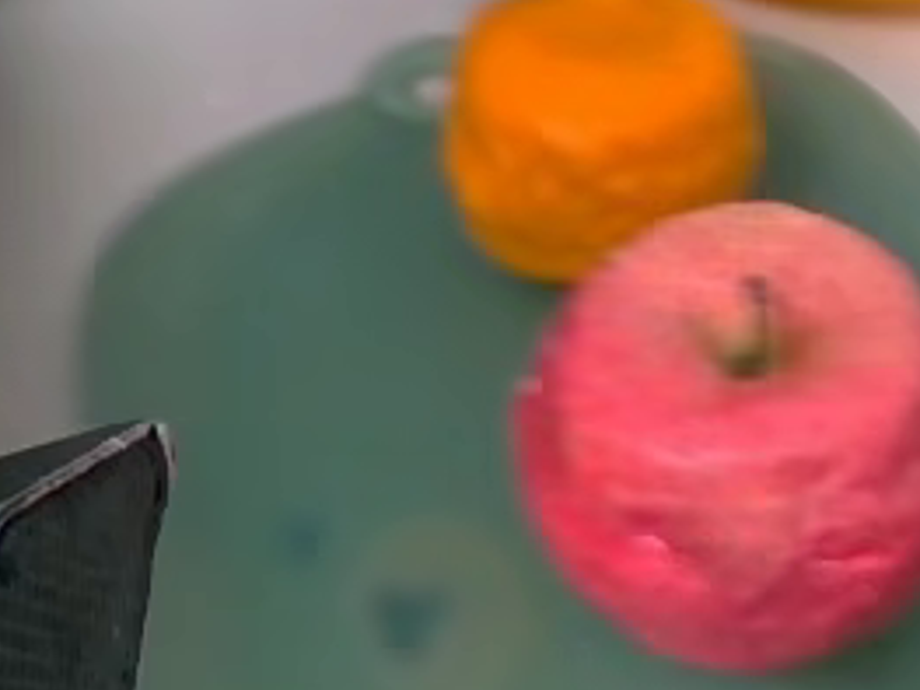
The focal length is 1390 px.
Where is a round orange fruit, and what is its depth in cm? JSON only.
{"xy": [599, 96], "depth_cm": 27.8}
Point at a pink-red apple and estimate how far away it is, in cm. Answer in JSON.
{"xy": [746, 411], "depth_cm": 21.3}
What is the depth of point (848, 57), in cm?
36.6
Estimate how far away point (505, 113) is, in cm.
28.0
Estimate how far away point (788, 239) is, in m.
0.236
